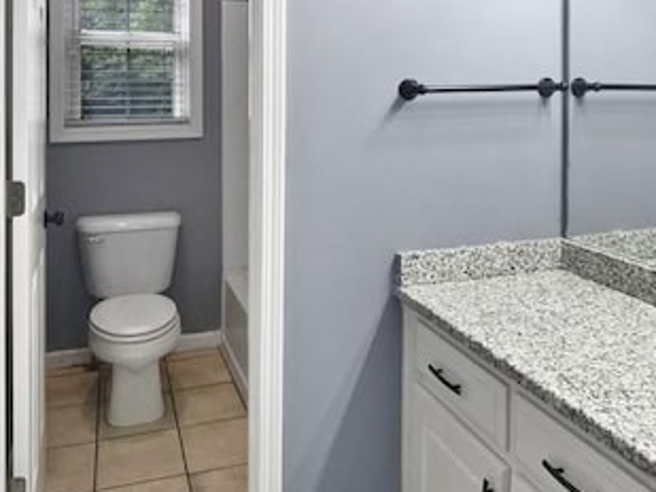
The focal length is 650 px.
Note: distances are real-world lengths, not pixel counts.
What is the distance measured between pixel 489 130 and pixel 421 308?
56 centimetres

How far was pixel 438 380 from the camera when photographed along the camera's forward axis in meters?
1.62

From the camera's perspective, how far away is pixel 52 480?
2.31 meters

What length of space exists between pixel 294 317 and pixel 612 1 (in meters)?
1.21

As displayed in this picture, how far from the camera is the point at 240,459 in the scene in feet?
8.19

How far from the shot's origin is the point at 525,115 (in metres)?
1.87

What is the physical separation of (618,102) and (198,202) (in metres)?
2.17

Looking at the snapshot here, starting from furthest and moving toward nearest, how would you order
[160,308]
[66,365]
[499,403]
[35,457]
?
[66,365] → [160,308] → [35,457] → [499,403]

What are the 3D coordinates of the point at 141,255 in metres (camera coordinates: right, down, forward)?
(-0.90, 0.04, 3.10)

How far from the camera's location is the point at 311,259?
5.58 ft

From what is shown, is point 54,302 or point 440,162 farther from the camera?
point 54,302

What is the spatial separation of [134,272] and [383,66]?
1.88 meters

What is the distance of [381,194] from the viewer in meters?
1.74

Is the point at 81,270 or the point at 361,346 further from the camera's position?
the point at 81,270

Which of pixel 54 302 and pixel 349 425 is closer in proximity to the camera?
pixel 349 425

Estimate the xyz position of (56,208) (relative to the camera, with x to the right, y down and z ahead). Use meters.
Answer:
(-1.32, -0.19, 3.10)

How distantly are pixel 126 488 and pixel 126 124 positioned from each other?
5.70 ft

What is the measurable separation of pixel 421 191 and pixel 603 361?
67 cm

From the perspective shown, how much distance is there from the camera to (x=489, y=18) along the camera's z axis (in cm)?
178

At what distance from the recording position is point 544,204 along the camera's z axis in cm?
192

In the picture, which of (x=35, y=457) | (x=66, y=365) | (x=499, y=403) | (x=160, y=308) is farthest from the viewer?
(x=66, y=365)

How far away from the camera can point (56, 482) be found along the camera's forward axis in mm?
2295

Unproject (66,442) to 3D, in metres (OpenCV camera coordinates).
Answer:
(-1.03, 0.76, 2.58)
